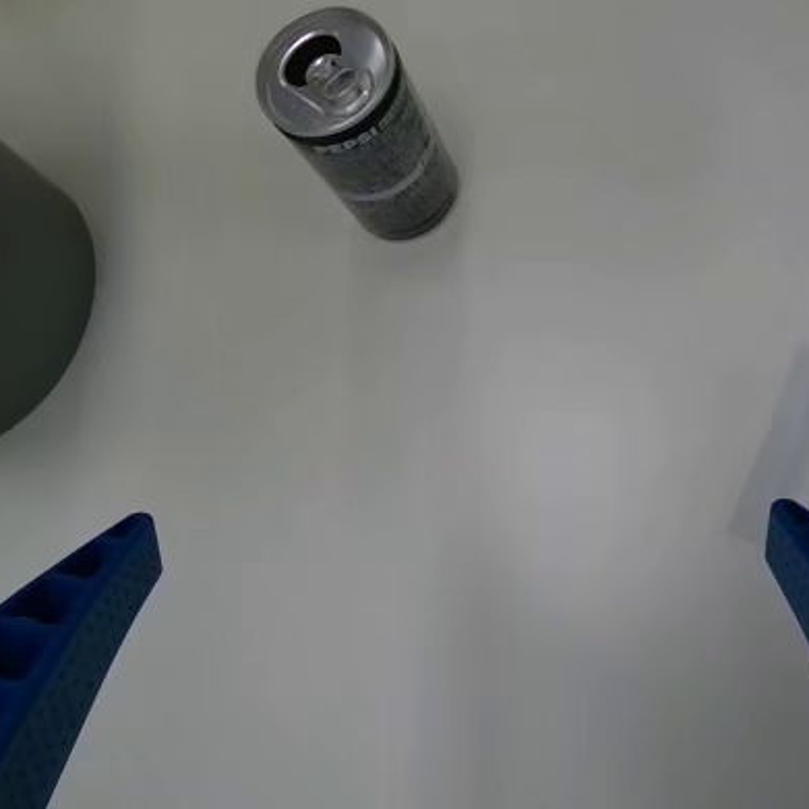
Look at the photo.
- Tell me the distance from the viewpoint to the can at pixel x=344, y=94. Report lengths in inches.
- ~11.3 inches.
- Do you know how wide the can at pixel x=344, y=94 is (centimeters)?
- ~4.7 centimeters.
